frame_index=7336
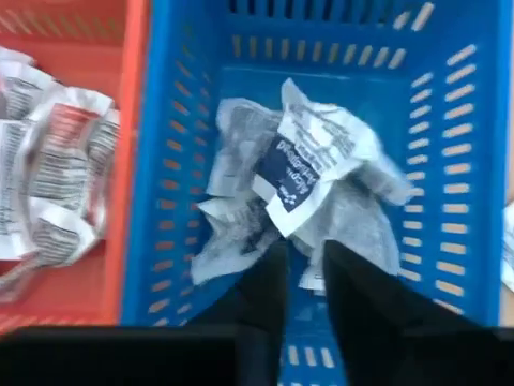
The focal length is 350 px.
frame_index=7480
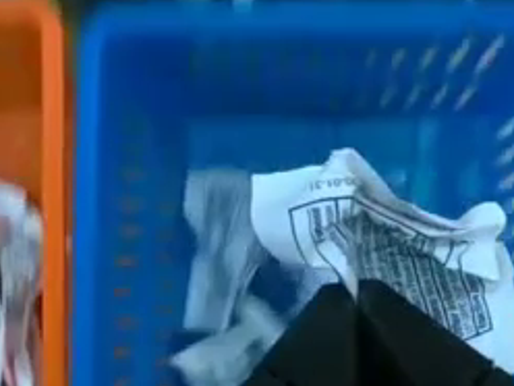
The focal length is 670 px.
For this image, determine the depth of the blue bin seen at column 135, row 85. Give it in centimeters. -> about 16.1 centimetres
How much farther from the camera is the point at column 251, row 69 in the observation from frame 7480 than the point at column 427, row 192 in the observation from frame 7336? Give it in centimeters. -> 3.0 centimetres
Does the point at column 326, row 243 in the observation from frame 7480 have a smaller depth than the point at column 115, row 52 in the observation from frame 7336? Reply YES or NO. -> YES
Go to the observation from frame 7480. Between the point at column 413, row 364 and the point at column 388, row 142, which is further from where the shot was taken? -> the point at column 388, row 142
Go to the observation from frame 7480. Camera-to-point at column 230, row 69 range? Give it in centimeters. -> about 16.5 centimetres
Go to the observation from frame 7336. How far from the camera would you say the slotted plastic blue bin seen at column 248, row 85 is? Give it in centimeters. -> about 16.1 centimetres
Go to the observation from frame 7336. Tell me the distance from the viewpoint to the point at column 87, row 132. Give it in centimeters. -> about 15.4 centimetres
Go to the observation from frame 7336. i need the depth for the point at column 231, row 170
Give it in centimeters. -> about 15.4 centimetres
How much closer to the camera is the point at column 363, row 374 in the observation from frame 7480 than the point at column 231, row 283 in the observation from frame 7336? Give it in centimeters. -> 6.9 centimetres
